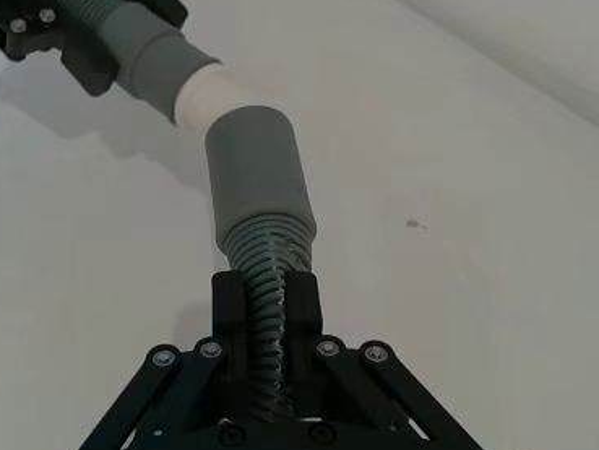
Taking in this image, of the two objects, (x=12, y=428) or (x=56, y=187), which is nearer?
(x=12, y=428)

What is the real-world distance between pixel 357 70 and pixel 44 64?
6.49 inches

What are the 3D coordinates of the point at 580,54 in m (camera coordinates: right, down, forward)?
(0.157, -0.096, 0.370)

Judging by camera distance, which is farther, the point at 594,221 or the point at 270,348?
the point at 594,221

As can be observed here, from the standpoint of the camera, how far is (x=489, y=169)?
1.032ft

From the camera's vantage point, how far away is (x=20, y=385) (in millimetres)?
207

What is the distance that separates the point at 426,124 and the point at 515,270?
89 mm

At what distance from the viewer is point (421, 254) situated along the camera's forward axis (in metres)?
0.275

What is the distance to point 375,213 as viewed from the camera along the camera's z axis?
0.285 metres

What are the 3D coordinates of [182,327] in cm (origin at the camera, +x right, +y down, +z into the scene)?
(-4.3, 3.8, 23.4)

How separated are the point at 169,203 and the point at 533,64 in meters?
0.241

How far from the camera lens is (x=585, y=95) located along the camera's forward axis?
14.61 inches

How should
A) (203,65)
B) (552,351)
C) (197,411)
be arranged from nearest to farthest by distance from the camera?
(197,411) < (203,65) < (552,351)

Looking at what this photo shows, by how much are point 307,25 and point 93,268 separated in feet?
0.664

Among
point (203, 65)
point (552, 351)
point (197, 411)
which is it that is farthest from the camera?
point (552, 351)

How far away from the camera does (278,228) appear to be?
0.172 meters

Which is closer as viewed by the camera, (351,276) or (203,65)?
(203,65)

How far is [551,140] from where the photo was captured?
13.28 inches

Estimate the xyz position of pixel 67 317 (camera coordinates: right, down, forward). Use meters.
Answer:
(-0.085, 0.034, 0.227)

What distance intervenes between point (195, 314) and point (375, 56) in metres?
0.194

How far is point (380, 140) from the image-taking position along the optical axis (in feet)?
1.033

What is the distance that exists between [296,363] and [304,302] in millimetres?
15

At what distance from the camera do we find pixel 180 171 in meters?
0.282
